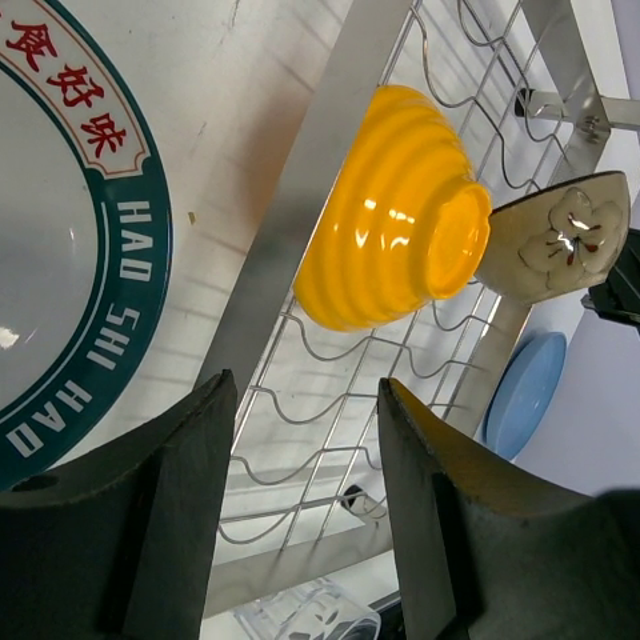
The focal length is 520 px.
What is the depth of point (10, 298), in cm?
19.7
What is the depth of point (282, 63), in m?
0.257
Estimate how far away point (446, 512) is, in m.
0.068
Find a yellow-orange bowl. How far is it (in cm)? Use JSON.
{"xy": [395, 212], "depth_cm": 22.7}
